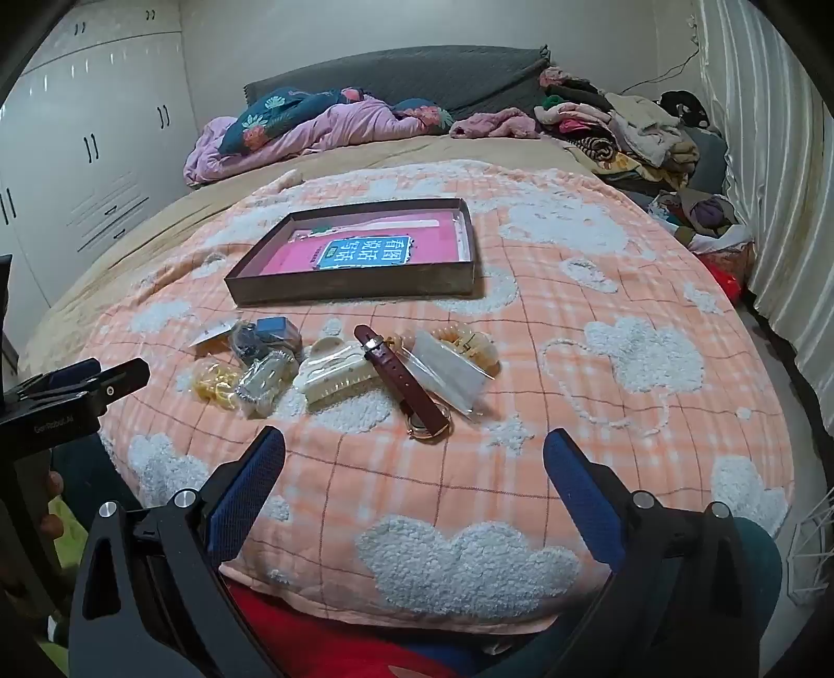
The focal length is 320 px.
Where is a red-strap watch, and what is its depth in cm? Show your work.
Position in the image: (427, 422)
Endpoints: (375, 332), (438, 437)
Size in the image = √((438 - 375)² + (437 - 332)²) = 122 px
Actual size ≈ 9.0 cm
Depth = focal length × actual size / size in the image = 320 × 9.0 / 122 = 23.6 cm
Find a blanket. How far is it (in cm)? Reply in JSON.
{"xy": [369, 121], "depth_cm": 128.3}
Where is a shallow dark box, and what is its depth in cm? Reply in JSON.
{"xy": [250, 288], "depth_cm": 34.7}
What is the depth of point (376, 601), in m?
0.17
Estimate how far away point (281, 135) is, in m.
1.28
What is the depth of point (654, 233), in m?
0.43
